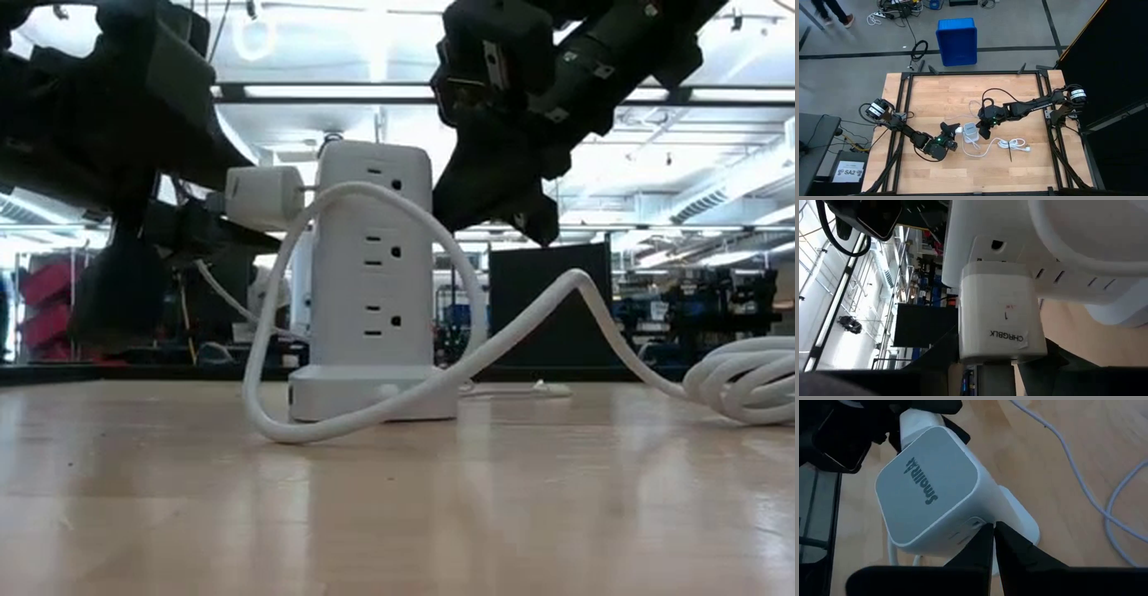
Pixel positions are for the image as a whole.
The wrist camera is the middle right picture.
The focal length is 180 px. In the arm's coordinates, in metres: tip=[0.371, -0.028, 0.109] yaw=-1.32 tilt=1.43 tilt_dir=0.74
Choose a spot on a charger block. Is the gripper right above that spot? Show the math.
Charger block: at (998, 311)
Spot straight below the gripper: (1135, 352)
Error right in the image ≈ 0.037 m, after correcting for the viewing angle (in raw pixels, the point is left of the landing spot)
Error up in the image ≈ -0.015 m, after correcting for the viewing angle (in raw pixels, the point is above the landing spot)
Image right, in the arm's axes = (cos(yaw), sin(yaw)) = (cos(-1.32), sin(-1.32)) = (0.248, -0.969)
Image up, in the arm's axes = (-sin(yaw), cos(yaw)) = (0.969, 0.248)
Move = error right · image right + error up · image up = 0.037 · (0.248, -0.969) + (-0.015) · (0.969, 0.248) = (-0.005, -0.040) m
New position = tip + move = (0.371, -0.028) + (-0.005, -0.040) = (0.366, -0.068) m
Distance to move = √((-0.005)² + (-0.040)²) = 0.040 m
Lined up (within 0.02 m)? 0.040 ≥ 0.02, so no
